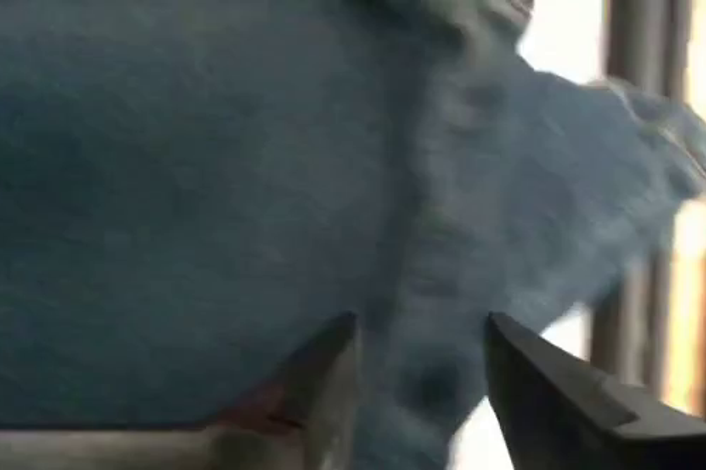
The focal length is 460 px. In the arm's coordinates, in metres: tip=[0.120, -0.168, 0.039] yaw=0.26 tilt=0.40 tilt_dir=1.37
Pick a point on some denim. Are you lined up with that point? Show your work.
Denim: at (226, 170)
Where the gripper would land: (386, 311)
Offset right in the image ≈ -0.051 m
Offset up in the image ≈ 0.046 m
Image right, in the arm's axes = (cos(yaw), sin(yaw)) = (cos(0.26), sin(0.26)) = (0.966, 0.257)
Image up, in the arm's axes = (-sin(yaw), cos(yaw)) = (-0.257, 0.966)
Move = offset right · image right + offset up · image up = -0.051 · (0.966, 0.257) + 0.046 · (-0.257, 0.966) = (-0.061, 0.031) m
Goal = tip + move = (0.120, -0.168) + (-0.061, 0.031) = (0.059, -0.137) m
Distance to move = √((-0.061)² + 0.031²) = 0.068 m
Lined up (within 0.02 m)? 0.068 ≥ 0.02, so no
